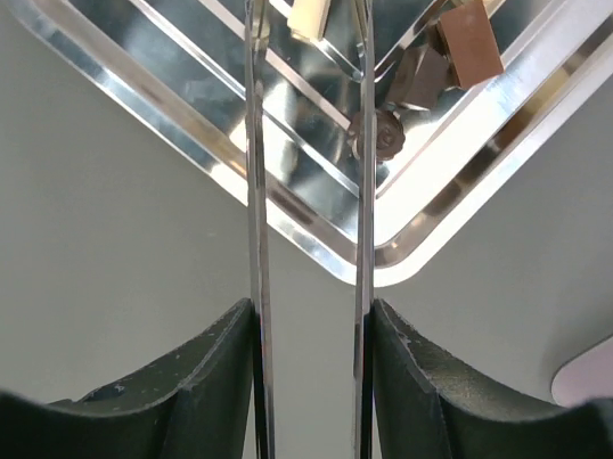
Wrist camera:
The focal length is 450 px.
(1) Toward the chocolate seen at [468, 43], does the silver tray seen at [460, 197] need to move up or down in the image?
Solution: up
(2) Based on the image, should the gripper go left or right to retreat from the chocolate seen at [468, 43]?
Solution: left
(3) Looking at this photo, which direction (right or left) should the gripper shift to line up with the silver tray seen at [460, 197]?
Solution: right
